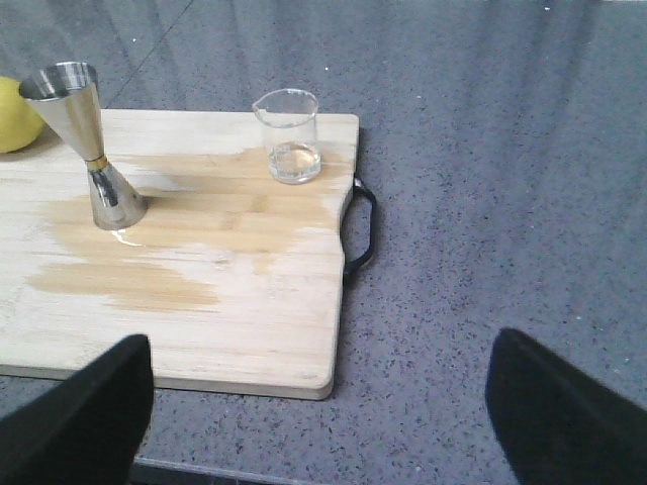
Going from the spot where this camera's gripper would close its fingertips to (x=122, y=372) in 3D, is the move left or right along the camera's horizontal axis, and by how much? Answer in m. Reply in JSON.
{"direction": "left", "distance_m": 0.040}

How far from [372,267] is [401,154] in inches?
5.40

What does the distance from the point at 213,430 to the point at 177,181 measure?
212 mm

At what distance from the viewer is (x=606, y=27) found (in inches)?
23.34

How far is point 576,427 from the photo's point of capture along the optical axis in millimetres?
83

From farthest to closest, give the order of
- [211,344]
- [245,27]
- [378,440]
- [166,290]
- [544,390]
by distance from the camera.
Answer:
[245,27] → [166,290] → [211,344] → [378,440] → [544,390]

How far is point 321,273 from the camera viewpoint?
1.106 feet

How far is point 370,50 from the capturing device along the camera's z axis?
0.588 meters

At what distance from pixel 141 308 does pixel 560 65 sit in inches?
19.28

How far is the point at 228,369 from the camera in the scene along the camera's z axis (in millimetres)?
290

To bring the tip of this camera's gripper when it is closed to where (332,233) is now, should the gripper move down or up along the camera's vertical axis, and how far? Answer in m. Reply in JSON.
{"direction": "up", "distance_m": 0.030}

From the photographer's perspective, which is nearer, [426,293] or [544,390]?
[544,390]

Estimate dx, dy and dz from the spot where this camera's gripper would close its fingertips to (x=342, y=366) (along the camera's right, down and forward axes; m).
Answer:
(0.009, 0.052, 0.190)

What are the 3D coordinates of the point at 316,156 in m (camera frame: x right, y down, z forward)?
(-0.008, -0.062, 0.402)

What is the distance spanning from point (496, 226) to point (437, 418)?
0.537 ft

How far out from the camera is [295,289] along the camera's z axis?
0.329 meters

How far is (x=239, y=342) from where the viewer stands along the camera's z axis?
30.3 cm

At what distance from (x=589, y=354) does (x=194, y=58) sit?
0.518 meters

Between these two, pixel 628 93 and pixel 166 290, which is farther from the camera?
pixel 628 93

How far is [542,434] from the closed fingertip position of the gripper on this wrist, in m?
0.047

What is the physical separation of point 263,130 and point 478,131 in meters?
0.213

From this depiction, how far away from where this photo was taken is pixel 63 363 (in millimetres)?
301

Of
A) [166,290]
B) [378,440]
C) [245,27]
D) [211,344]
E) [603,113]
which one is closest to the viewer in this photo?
[378,440]

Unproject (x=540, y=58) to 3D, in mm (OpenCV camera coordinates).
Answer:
(236, -193, 553)

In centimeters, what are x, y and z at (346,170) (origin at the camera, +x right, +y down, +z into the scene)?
(1.6, -5.2, 41.2)

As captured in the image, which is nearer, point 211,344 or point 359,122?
point 211,344

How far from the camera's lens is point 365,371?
304mm
